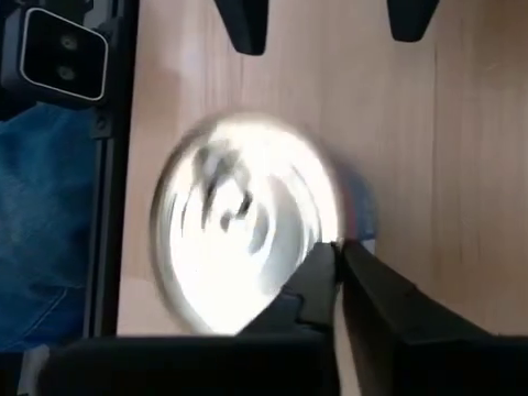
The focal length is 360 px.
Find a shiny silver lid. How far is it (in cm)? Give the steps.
Position in the image: (244, 209)
Edges: (158, 284), (309, 143)
Size in pixels = sqrt((309 - 158)^2 + (284 - 143)^2) = 207 px
Actual size ≈ 7.4 cm
Depth = focal length * actual size / size in pixels = 360 * 7.4 / 207 = 12.9 cm
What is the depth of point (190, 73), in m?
0.18
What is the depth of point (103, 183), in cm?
19.9
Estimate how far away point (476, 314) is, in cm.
11.3
